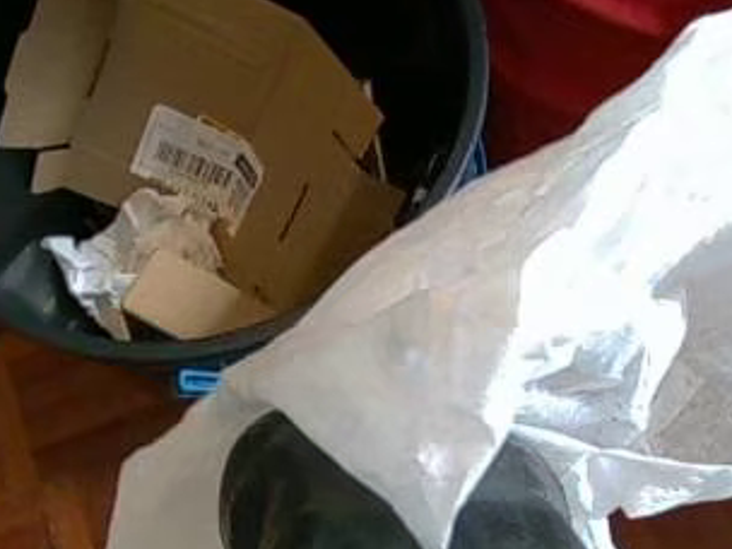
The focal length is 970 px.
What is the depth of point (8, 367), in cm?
77.1
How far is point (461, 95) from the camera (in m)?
0.475
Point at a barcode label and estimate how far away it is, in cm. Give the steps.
Position in the image: (193, 157)
Opposite edges: (145, 133), (253, 191)
Size in the image = sqrt((253 - 145)^2 + (191 - 133)^2) = 123 px
Physical size: about 7.6 cm
Depth = focal length * physical size / size in the image = 970 * 7.6 / 123 = 59.9 cm
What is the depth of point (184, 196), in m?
0.618
